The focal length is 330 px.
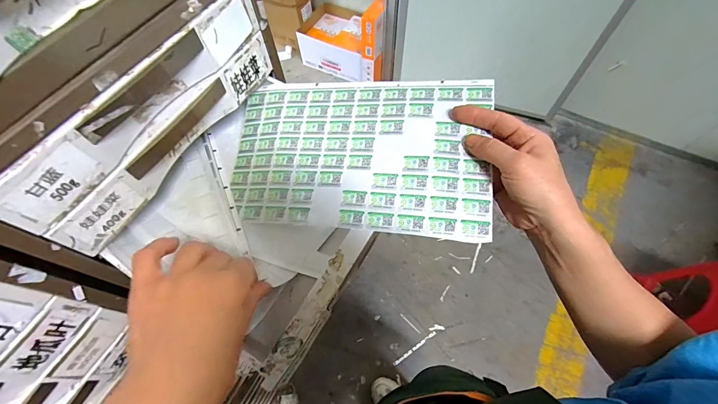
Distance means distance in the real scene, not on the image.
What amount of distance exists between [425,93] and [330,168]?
0.417 feet

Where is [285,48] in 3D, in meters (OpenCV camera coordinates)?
(-0.491, -1.019, 2.173)

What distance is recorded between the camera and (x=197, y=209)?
35.1 cm

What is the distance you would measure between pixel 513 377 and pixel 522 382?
0.032 m

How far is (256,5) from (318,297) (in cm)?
29.8

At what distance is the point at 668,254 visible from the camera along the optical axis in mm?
1537

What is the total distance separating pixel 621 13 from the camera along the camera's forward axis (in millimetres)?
1383

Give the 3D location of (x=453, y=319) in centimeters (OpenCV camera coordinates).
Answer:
(39.1, 48.7, 135.5)

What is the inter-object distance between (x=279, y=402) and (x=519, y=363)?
2.992 ft

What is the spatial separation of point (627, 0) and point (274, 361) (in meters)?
1.846

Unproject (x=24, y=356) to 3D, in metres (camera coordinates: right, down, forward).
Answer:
(-0.281, 0.130, 0.274)

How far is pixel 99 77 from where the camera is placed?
235mm

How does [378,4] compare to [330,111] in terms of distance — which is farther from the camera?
[378,4]

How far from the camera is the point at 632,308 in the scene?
0.291 meters

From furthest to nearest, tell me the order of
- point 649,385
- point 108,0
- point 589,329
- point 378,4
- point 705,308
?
point 378,4, point 705,308, point 589,329, point 649,385, point 108,0

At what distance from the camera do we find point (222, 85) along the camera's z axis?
0.338 meters

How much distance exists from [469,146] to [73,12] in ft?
1.036

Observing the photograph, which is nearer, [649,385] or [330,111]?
[649,385]

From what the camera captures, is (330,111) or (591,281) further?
(330,111)

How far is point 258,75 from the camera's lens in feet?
1.245

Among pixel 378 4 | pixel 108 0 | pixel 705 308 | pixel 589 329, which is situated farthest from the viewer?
pixel 378 4

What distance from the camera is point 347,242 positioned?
0.987 ft

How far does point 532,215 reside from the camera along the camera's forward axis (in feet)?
0.924
